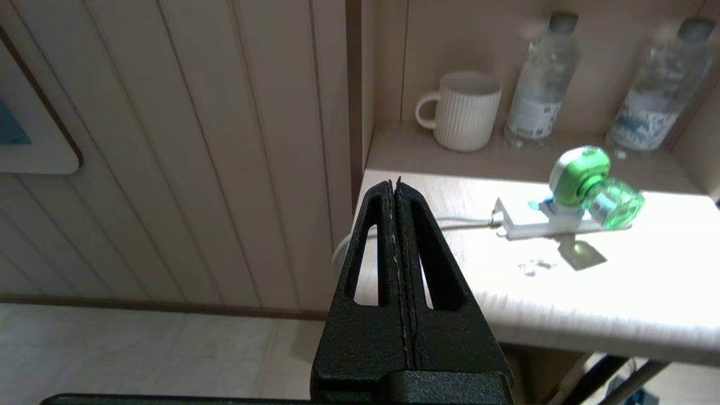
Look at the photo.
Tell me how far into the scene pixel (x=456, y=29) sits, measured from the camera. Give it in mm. 533 millimetres
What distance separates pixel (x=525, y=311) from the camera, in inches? 15.4 inches
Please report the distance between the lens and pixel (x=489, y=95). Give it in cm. 50.6 centimetres
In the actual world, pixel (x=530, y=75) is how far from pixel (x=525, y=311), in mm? 338 millimetres
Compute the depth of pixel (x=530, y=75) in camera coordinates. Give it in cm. 52.0 centimetres
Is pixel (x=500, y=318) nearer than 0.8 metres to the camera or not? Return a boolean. True
